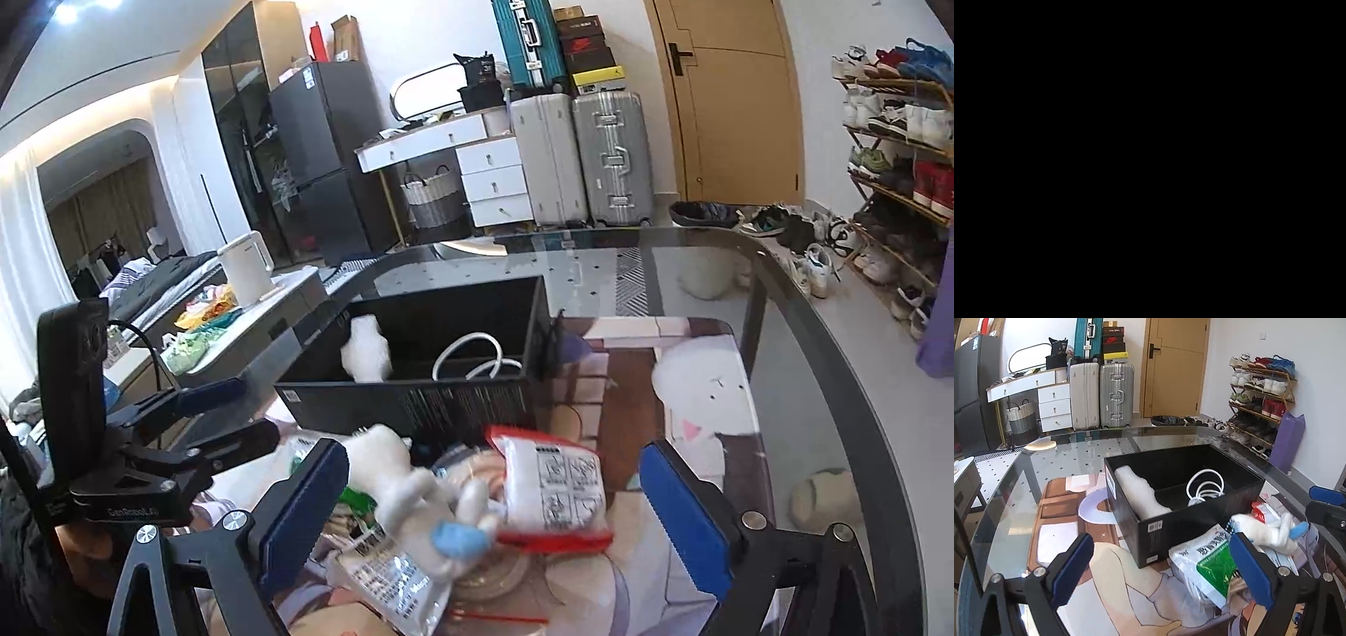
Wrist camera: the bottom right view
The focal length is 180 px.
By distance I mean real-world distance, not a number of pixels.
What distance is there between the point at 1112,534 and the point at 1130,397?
1.77 m

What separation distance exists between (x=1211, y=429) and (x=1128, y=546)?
58.5 cm

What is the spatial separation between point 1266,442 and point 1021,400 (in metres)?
2.69

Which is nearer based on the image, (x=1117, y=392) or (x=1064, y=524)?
(x=1064, y=524)

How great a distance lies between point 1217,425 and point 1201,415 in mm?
612

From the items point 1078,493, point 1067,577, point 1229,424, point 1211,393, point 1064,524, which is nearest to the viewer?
point 1067,577

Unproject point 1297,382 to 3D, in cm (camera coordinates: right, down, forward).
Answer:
(127.6, -86.4, 99.2)

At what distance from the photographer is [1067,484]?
0.29m

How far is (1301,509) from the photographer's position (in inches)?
10.10

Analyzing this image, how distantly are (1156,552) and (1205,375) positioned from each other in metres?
2.75

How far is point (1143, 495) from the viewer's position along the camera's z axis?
203 mm

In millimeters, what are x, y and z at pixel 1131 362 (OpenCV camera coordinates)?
(-266, -1466, 1925)

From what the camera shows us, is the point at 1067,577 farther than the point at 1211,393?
No

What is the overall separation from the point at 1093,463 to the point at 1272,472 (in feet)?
1.44

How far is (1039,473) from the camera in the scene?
324 mm

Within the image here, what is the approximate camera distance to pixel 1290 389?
1.00m

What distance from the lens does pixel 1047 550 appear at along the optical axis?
0.579 ft

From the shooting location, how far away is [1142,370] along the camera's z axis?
2024 millimetres

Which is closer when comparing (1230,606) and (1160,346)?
(1230,606)

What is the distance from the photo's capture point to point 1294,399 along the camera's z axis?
1.08 m

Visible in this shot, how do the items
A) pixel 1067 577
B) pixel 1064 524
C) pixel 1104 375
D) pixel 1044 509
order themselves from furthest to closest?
1. pixel 1104 375
2. pixel 1044 509
3. pixel 1064 524
4. pixel 1067 577

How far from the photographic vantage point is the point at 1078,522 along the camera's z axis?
0.22 meters

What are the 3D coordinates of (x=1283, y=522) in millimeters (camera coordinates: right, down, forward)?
(133, 45, 137)
